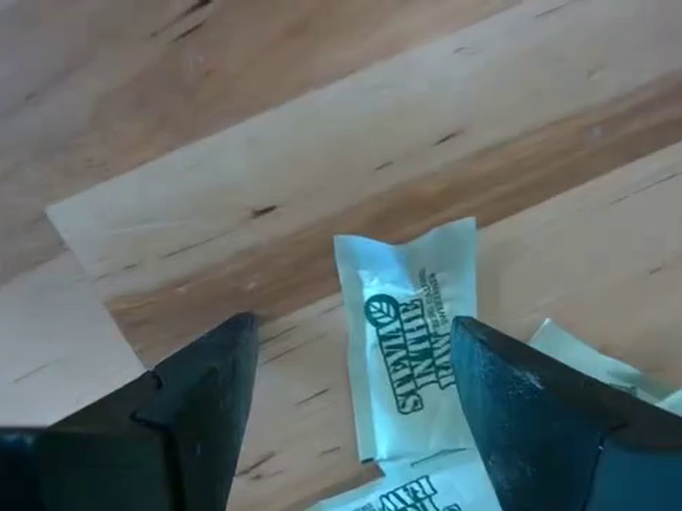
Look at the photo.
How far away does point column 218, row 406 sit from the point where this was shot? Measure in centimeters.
7.6 cm

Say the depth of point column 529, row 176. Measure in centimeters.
10.5 cm

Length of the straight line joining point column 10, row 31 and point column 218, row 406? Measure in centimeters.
7.3 cm

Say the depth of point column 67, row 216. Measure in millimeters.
87 mm

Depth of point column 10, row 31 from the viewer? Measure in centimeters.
7.6 cm

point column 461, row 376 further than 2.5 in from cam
yes

